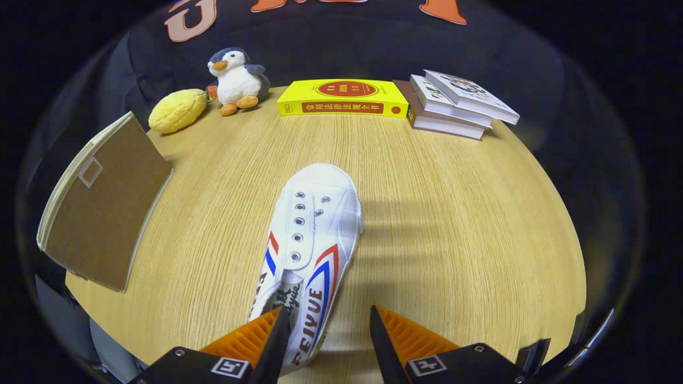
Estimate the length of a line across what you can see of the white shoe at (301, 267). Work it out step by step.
Actual size ≈ 6.8 cm
Opposite edges: (263, 255), (341, 280)
Apparent size = √((341 - 263)² + (280 - 255)²) = 82 px
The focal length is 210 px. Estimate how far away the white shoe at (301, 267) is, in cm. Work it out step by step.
Distance = focal length × actual size / apparent size = 210 × 6.8 / 82 = 17.4 cm
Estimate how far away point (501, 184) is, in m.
0.255
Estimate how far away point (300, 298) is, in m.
0.153
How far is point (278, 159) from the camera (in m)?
0.303
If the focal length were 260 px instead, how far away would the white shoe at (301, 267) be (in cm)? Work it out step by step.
Distance = focal length × actual size / apparent size = 260 × 6.8 / 82 = 21.6 cm
